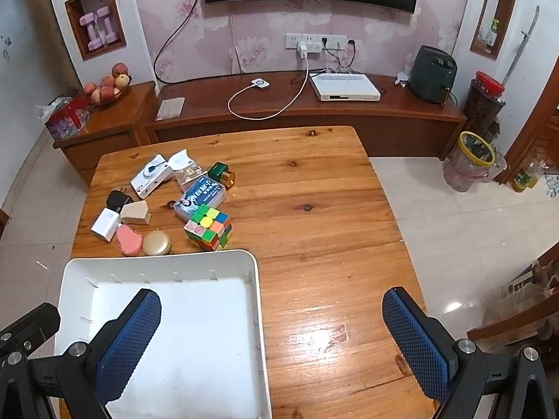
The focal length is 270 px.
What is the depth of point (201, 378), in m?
0.318
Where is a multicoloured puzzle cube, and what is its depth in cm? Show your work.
Position in the image: (209, 227)
Opposite edges: (191, 216), (227, 241)
Size in the image = √((227 − 191)² + (241 − 216)²) = 44 px
True size ≈ 7.1 cm
Distance from the camera = focal length × true size / size in the image = 270 × 7.1 / 44 = 43.6 cm
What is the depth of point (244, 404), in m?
0.297
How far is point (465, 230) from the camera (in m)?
1.170
